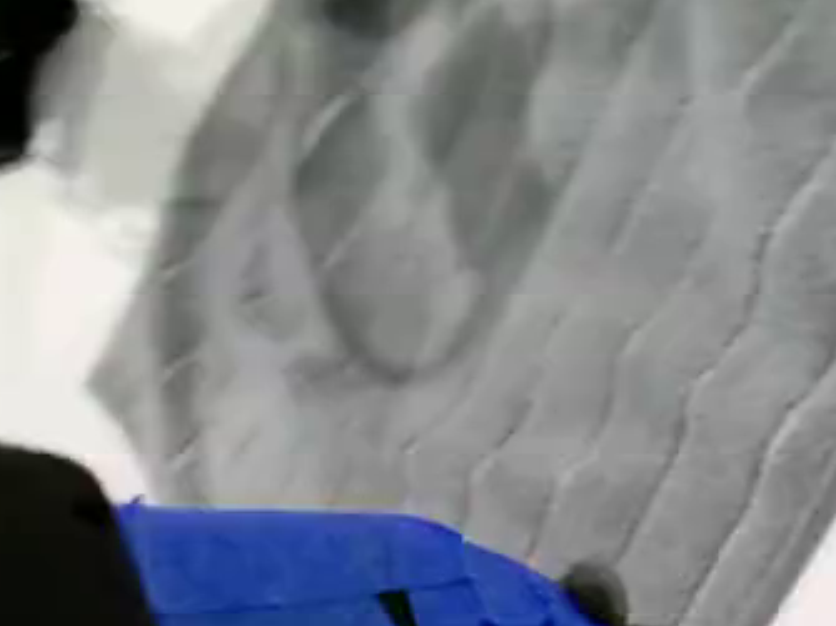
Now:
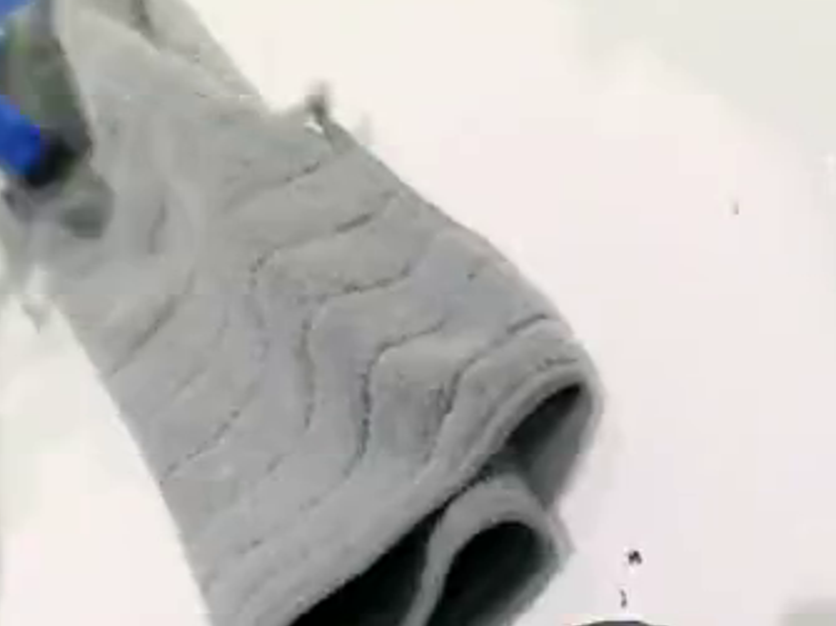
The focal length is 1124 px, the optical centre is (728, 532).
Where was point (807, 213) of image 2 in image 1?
out of view
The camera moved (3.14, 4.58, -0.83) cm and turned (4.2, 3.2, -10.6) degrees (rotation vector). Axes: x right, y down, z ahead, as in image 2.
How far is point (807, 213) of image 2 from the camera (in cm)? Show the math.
Match in image 1: out of view, so can't triangulate
Depth by eye ≈ 22.8 cm
